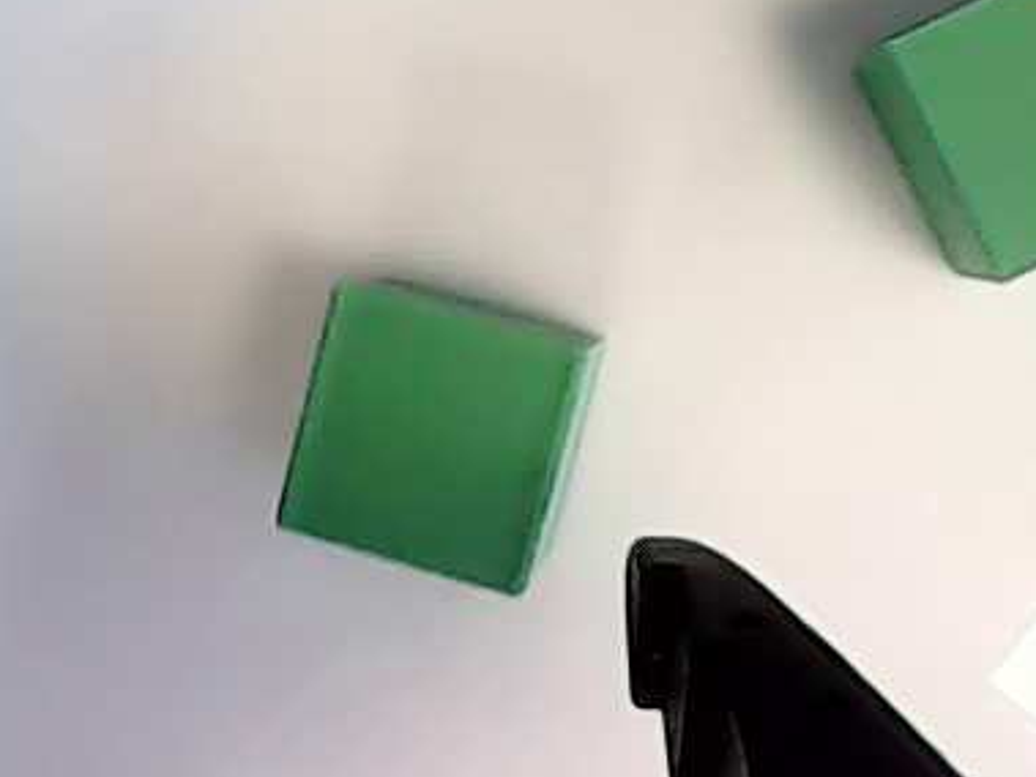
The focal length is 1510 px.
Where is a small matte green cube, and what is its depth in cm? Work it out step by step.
Location: (438, 439)
Edges: (308, 397), (566, 468)
Size in the image = √((566 − 308)² + (468 − 397)²) = 268 px
Real size ≈ 2.2 cm
Depth = focal length × real size ÷ size in the image = 1510 × 2.2 ÷ 268 = 12.4 cm
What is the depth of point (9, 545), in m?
0.137
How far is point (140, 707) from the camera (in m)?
0.136
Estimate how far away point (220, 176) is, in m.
0.136
